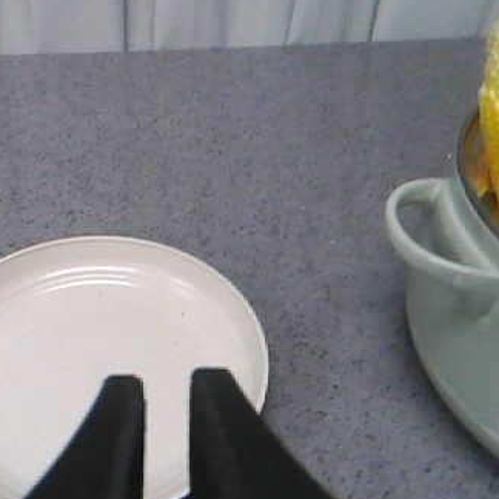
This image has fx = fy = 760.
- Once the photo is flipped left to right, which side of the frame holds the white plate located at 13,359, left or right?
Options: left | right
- right
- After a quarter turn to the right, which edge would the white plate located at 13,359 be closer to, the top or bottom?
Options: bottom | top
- top
